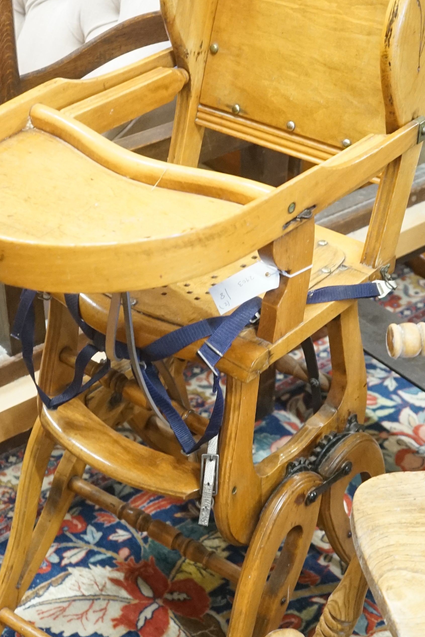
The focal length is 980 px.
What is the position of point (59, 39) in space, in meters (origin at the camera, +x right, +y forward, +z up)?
(-0.33, 2.16, 0.61)

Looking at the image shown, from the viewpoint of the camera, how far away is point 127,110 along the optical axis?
1.39m

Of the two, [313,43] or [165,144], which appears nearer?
[313,43]

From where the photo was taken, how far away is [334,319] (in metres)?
1.41

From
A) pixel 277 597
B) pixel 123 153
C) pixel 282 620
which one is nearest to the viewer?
pixel 123 153

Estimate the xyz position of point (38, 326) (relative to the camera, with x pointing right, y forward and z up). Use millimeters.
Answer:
(-331, 1871, -16)

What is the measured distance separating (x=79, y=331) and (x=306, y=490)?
486 millimetres

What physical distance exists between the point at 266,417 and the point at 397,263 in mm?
631

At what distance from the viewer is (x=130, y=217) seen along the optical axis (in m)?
1.08

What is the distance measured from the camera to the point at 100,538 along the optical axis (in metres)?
1.83

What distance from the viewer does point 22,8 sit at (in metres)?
2.26

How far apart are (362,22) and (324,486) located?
25.5 inches

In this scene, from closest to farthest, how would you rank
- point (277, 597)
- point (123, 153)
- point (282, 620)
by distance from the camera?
point (123, 153), point (277, 597), point (282, 620)

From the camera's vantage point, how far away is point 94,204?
3.64ft

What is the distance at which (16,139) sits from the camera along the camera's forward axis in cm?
126

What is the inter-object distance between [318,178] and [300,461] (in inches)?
16.8

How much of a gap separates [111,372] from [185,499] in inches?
12.5

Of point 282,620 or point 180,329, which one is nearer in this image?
point 180,329

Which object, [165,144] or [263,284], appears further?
[165,144]

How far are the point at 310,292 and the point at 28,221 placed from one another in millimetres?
430

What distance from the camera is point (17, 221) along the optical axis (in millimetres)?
1070

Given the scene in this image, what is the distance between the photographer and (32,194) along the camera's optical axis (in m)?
1.13

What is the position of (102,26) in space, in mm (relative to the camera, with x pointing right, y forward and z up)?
(-231, 2097, 615)
